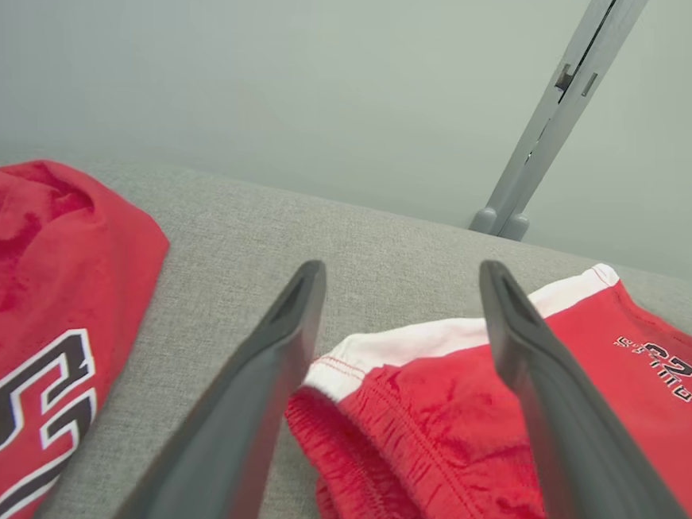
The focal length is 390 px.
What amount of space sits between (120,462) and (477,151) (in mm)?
611

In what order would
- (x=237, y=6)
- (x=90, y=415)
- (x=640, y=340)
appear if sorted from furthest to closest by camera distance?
(x=237, y=6) → (x=640, y=340) → (x=90, y=415)

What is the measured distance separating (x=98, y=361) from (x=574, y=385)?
180mm

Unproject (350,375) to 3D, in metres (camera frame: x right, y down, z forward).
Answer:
(0.002, 0.046, 0.157)

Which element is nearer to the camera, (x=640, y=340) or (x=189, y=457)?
(x=189, y=457)

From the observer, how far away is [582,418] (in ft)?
0.199

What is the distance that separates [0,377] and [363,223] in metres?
0.249

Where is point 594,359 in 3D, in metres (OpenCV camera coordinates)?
(0.170, 0.069, 0.248)

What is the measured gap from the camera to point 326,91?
57.4cm

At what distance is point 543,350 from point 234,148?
635mm

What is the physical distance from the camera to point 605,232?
0.714 m

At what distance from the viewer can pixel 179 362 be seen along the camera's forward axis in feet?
0.652

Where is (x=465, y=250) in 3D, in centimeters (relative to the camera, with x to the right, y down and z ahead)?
(10.9, -0.8, 34.4)

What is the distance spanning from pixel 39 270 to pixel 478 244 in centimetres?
32.0

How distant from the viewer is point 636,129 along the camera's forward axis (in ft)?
1.914

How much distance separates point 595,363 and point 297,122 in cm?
51.9

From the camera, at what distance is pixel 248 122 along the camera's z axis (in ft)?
2.002

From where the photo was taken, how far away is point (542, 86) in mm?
551

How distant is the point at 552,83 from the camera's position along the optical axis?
0.548m

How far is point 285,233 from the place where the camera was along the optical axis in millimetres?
298

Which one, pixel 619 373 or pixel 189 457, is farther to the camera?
pixel 619 373

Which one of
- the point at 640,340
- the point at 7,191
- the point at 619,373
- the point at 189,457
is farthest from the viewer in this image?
the point at 640,340

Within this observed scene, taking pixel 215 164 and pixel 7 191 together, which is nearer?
pixel 7 191
